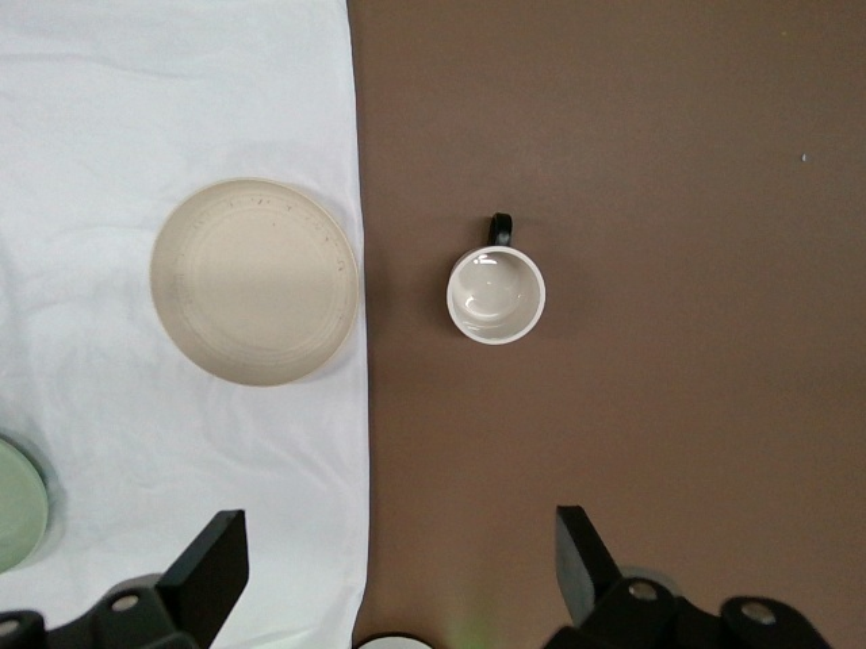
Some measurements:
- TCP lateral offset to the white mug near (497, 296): 0.083 meters right
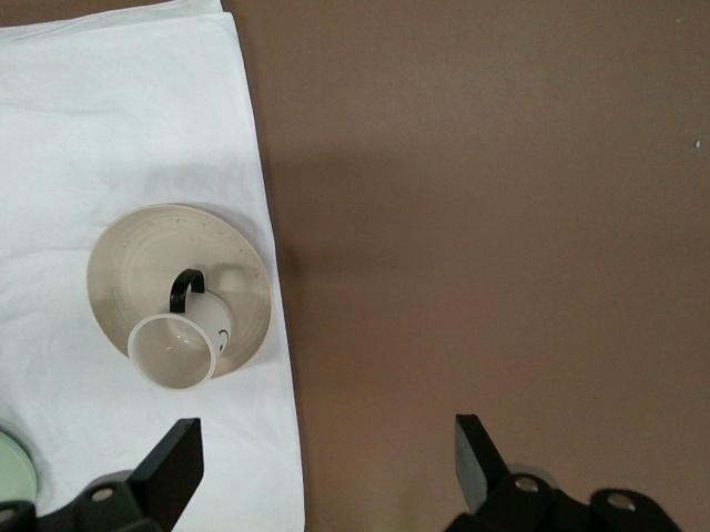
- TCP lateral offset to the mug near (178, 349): 0.215 meters left
